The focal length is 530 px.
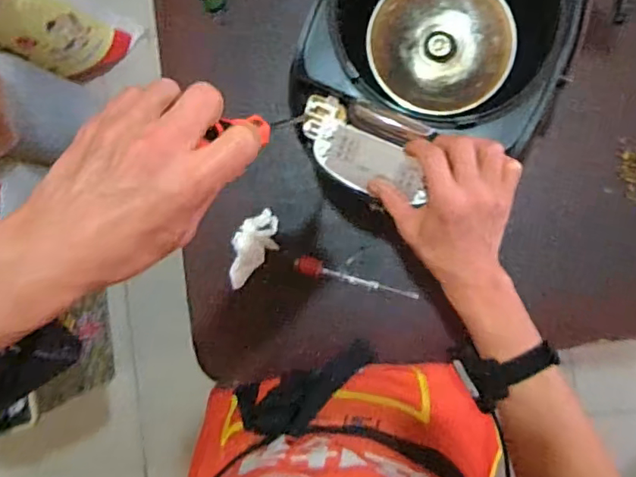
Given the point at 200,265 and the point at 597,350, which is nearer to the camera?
the point at 200,265

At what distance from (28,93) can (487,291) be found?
123.3 centimetres

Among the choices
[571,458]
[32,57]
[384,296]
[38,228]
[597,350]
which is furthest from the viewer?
[597,350]

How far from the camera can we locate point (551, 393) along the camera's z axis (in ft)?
1.413

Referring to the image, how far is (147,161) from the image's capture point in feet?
0.985

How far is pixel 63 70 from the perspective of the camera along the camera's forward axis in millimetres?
1365

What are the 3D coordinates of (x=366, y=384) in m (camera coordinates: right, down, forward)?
(0.055, 0.159, 0.590)

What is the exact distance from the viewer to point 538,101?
1.670ft

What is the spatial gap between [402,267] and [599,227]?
0.265m

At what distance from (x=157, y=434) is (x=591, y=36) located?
1.401 meters

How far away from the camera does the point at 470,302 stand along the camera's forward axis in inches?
18.22

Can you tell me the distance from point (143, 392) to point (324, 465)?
3.844ft

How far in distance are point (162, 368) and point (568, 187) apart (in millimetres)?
1186

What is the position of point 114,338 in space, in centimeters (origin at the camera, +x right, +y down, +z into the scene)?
(-53.5, 26.4, 151.8)

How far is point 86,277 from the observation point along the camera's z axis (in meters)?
0.304

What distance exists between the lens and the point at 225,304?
0.716 meters

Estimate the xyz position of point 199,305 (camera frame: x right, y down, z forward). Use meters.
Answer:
(-0.150, 0.086, 0.720)

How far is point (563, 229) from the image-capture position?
2.204 feet

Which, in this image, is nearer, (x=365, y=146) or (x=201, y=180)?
(x=201, y=180)

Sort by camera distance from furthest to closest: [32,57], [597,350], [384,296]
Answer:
1. [597,350]
2. [32,57]
3. [384,296]

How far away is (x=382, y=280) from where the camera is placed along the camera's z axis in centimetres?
68.8

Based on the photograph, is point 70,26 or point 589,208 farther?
point 70,26

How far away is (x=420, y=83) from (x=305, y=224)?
23.2 centimetres
